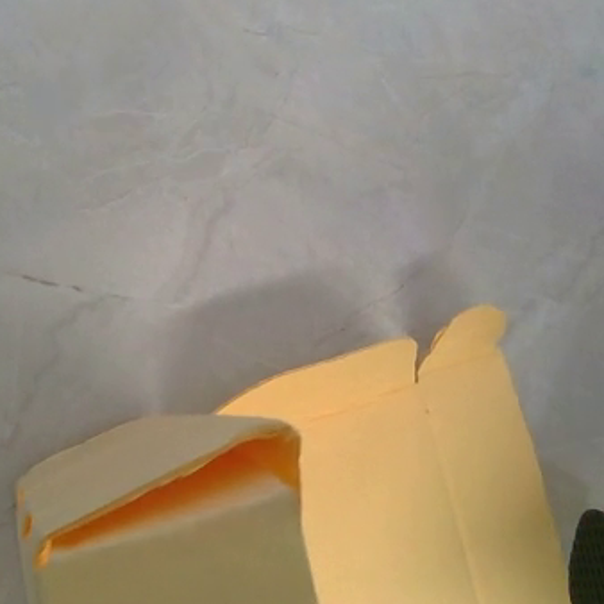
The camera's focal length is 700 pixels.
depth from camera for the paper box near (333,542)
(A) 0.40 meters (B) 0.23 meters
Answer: (B)
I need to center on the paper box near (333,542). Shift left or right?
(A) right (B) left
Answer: (A)
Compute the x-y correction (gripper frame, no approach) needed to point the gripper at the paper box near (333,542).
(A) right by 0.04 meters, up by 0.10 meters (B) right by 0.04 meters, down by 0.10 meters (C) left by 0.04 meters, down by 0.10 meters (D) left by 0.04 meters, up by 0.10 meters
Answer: (B)
